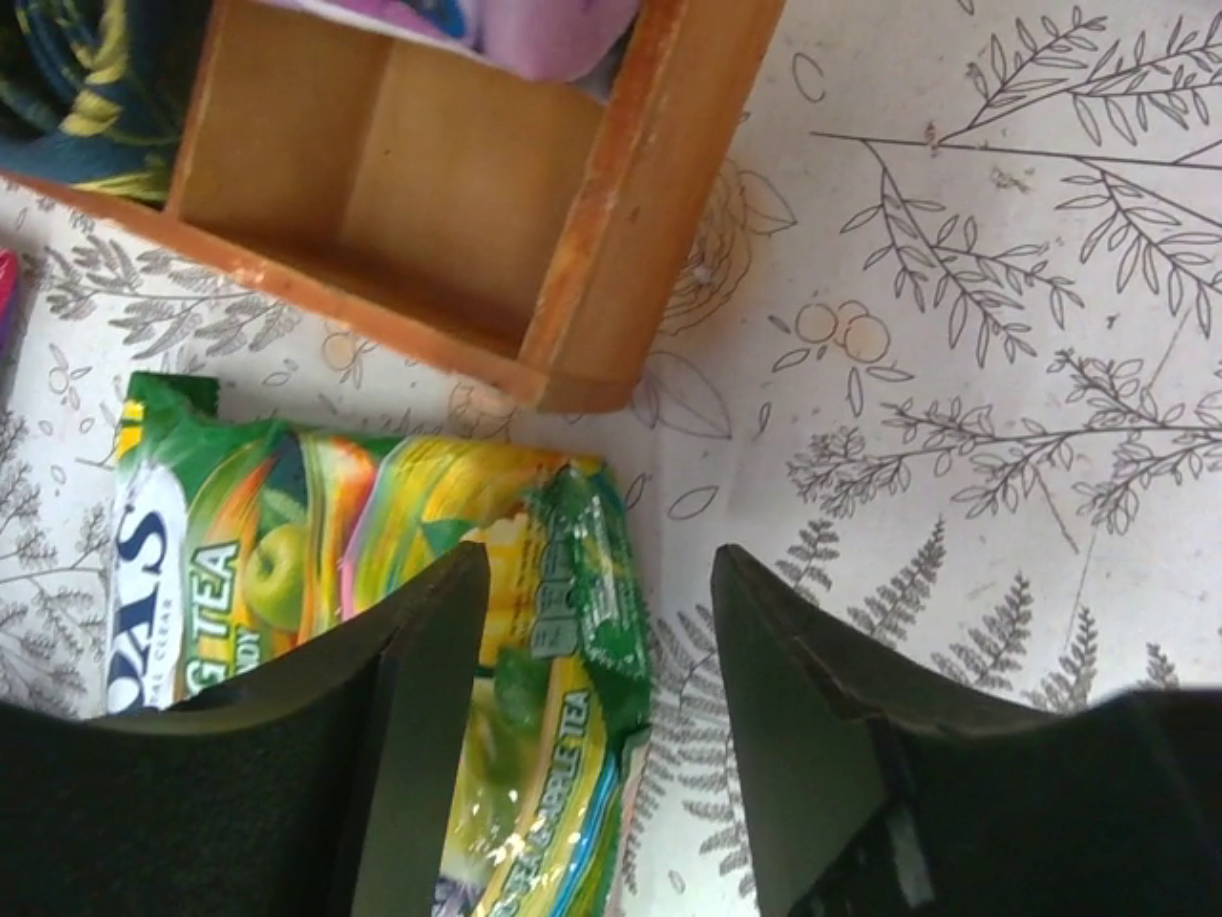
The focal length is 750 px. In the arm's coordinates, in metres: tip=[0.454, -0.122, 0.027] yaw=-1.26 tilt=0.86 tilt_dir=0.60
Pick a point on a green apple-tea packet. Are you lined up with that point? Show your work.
Green apple-tea packet: at (380, 554)
Where the gripper would land, going straight down: (609, 555)
Error right in the image ≈ -0.049 m
Error up in the image ≈ -0.001 m
Image right, in the arm's axes = (cos(yaw), sin(yaw)) = (cos(-1.26), sin(-1.26)) = (0.306, -0.952)
Image up, in the arm's axes = (-sin(yaw), cos(yaw)) = (0.952, 0.306)
Move = error right × image right + error up × image up = -0.049 × (0.306, -0.952) + (-0.001) × (0.952, 0.306) = (-0.016, 0.046) m
Target = tip + move = (0.454, -0.122) + (-0.016, 0.046) = (0.438, -0.076) m
Length of the move = √((-0.016)² + 0.046²) = 0.049 m
Lined up (within 0.02 m)? 0.049 ≥ 0.02, so no
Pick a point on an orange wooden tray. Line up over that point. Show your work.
Orange wooden tray: at (611, 230)
Where the gripper would land, going straight down: (609, 555)
Error right in the image ≈ 0.011 m
Error up in the image ≈ 0.060 m
Image right, in the arm's axes = (cos(yaw), sin(yaw)) = (cos(-1.26), sin(-1.26)) = (0.306, -0.952)
Image up, in the arm's axes = (-sin(yaw), cos(yaw)) = (0.952, 0.306)
Move = error right × image right + error up × image up = 0.011 × (0.306, -0.952) + 0.060 × (0.952, 0.306) = (0.060, 0.008) m
Target = tip + move = (0.454, -0.122) + (0.060, 0.008) = (0.514, -0.114) m
Length of the move = √(0.060² + 0.008²) = 0.061 m
Lined up to begin with (within 0.02 m)? 0.061 ≥ 0.02, so no
